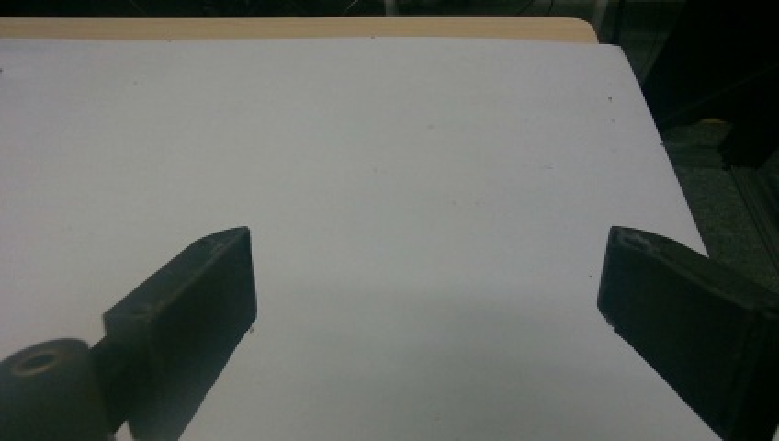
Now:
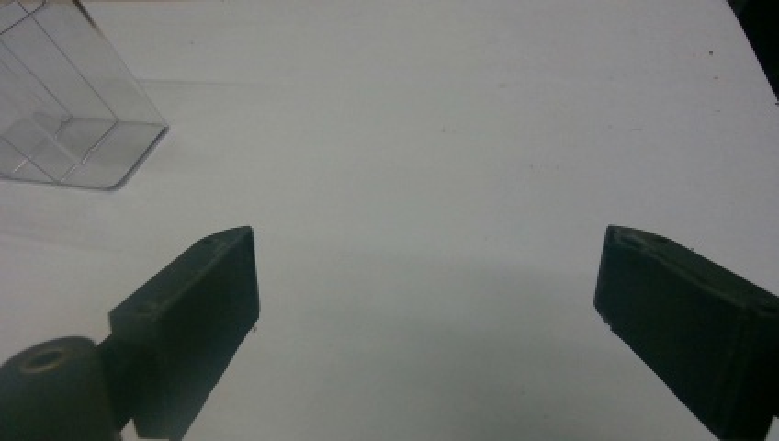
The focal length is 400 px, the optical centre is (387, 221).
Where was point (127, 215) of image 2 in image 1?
[65, 257]
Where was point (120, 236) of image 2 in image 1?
[56, 277]
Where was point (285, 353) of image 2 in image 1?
[219, 388]
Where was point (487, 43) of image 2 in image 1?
[420, 86]
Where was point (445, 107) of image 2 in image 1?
[379, 147]
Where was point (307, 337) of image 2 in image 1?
[241, 371]
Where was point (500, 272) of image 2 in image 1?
[422, 302]
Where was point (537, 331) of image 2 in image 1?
[453, 355]
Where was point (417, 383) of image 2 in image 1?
[343, 410]
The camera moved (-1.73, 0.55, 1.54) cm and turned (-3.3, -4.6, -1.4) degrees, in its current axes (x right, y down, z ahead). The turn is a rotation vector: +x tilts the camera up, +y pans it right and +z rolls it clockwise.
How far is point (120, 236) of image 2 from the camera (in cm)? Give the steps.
Match in image 1: (56, 277)
Lens distortion: small
Corrected for the turn = (56, 277) rotated by (3.3, 4.6, 1.4) degrees = (108, 244)
Disparity in x = 108 - 120 = -12 px
Pixels from centre = 108 - 387 = -279 px
Depth = (focal length × move right - pixels from centre × move ahead) / disparity = (400 × (-1.73) - (-279) × 1.54) / (-12) = (-692 - (-429.66)) / (-12) = -262.34 / (-12) = 21.9 cm
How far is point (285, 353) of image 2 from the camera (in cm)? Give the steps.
Match in image 1: (219, 388)
Lens distortion: small
Corrected for the turn = (219, 388) rotated by (3.3, 4.6, 1.4) degrees = (255, 354)
Disparity in x = 255 - 285 = -30 px
Pixels from centre = 255 - 387 = -132 px
Depth = (focal length × move right - pixels from centre × move ahead) / disparity = (400 × (-1.73) - (-132) × 1.54) / (-30) = (-692 - (-203.28)) / (-30) = -488.72 / (-30) = 16.3 cm
